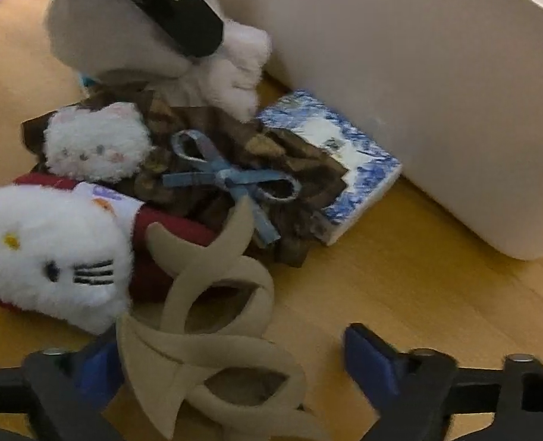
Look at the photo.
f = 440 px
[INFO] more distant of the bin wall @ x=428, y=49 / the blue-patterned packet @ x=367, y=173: blue-patterned packet
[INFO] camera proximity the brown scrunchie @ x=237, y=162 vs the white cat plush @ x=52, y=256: white cat plush
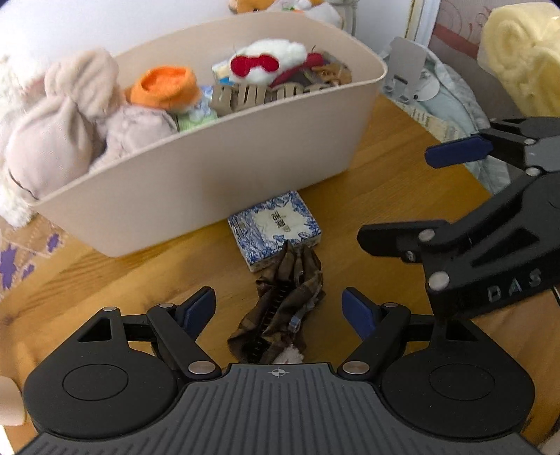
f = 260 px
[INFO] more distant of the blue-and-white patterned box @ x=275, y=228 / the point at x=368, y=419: blue-and-white patterned box @ x=275, y=228
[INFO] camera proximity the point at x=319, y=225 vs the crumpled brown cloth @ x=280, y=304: crumpled brown cloth @ x=280, y=304
